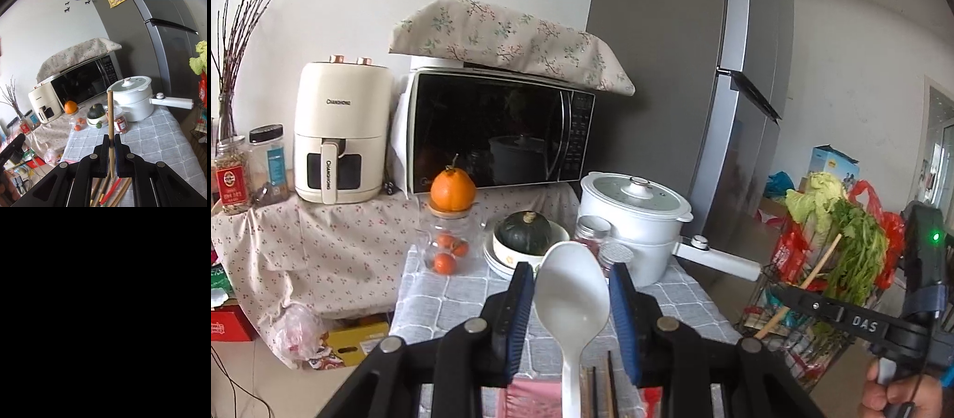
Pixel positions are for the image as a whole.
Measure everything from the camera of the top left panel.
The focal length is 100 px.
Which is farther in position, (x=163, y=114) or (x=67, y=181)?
(x=163, y=114)

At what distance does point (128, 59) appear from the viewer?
754 millimetres

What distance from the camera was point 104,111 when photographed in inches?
21.40

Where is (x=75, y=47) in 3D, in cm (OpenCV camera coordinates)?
(-18.4, -36.1, 53.2)

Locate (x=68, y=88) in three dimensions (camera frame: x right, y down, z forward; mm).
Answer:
(-235, -104, 618)

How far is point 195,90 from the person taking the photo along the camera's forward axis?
603 mm

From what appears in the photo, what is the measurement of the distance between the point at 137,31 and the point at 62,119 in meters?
0.823

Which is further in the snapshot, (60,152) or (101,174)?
(60,152)

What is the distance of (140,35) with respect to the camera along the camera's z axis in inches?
18.84

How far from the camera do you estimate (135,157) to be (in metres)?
0.068

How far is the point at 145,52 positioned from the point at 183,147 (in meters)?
0.573

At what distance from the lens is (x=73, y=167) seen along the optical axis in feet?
0.208

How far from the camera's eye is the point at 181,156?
0.702 feet

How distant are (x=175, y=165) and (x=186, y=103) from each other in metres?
0.245

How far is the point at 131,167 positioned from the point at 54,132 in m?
0.789

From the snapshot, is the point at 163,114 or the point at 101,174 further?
the point at 163,114

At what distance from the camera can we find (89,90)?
2.204 feet
